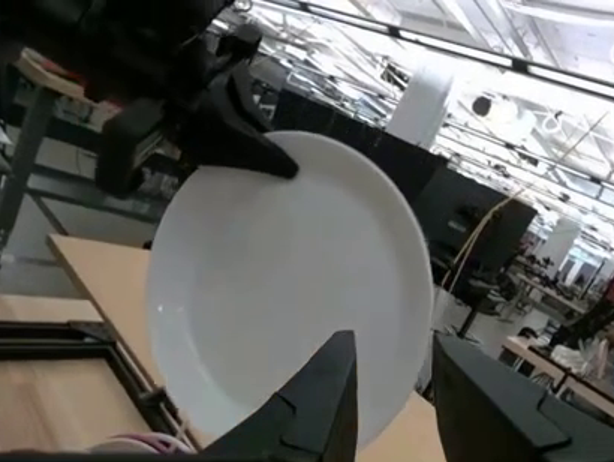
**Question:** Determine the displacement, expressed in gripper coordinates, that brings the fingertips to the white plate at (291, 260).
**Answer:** 56 millimeters left / 60 millimeters down / 238 millimeters forward.

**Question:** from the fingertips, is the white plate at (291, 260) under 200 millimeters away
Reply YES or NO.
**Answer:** NO.

